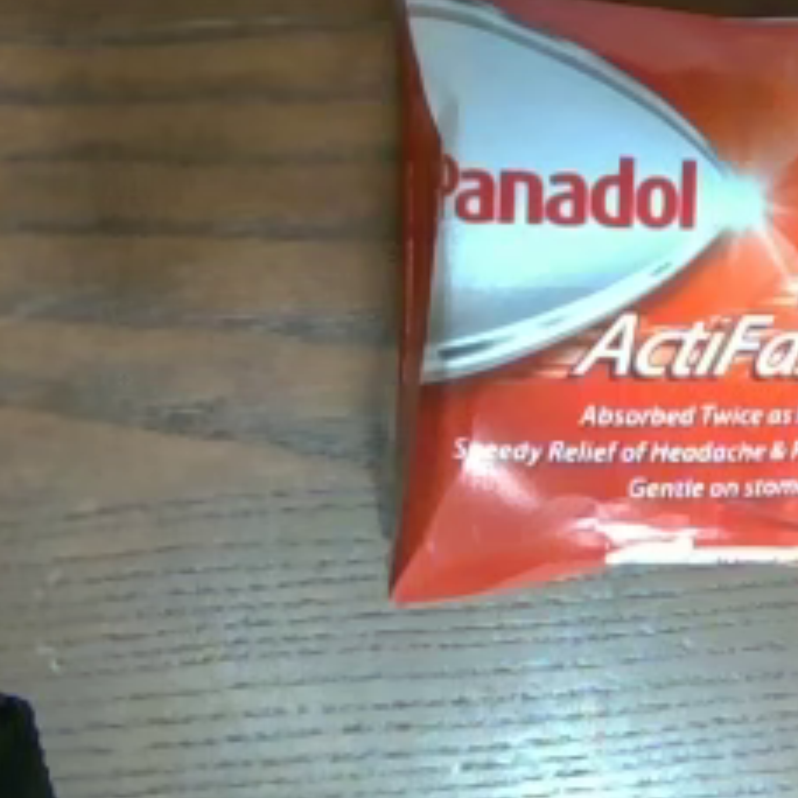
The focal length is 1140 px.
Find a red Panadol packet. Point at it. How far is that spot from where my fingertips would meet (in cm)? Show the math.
Where the fingertips would meet: pixel (545, 747), depth ≈ 9.5 cm
Red Panadol packet: pixel (645, 148), depth ≈ 14.7 cm
Ahead = object depth - fingertip depth = 14.7 - 9.5 = 5.2 cm
Right of the fingertips ≈ 1.2 cm
Down from the fingertips ≈ -5.9 cm
Distance = √(ahead² + right² + down²) = √(5.2² + 1.2² + (-5.9)²) = 8.0 cm
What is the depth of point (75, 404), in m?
0.18
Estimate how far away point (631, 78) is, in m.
0.15
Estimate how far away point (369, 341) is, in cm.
18.3
